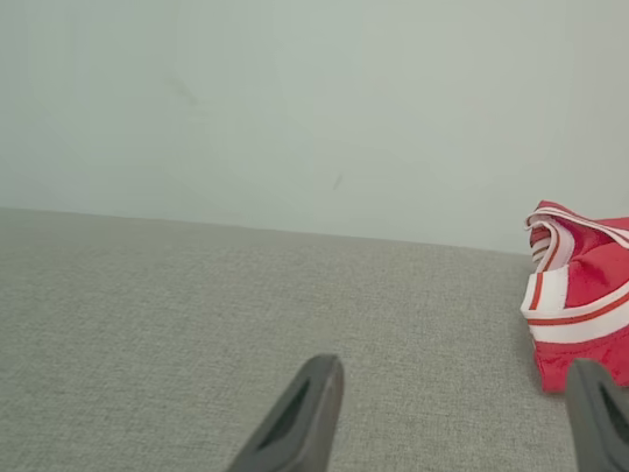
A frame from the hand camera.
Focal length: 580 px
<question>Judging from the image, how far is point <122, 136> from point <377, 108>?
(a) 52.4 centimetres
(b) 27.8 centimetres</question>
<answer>b</answer>
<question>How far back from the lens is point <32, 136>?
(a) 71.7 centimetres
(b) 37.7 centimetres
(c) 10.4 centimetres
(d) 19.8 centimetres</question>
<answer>a</answer>
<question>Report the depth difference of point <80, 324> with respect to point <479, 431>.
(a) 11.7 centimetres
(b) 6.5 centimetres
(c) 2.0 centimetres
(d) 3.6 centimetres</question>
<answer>a</answer>
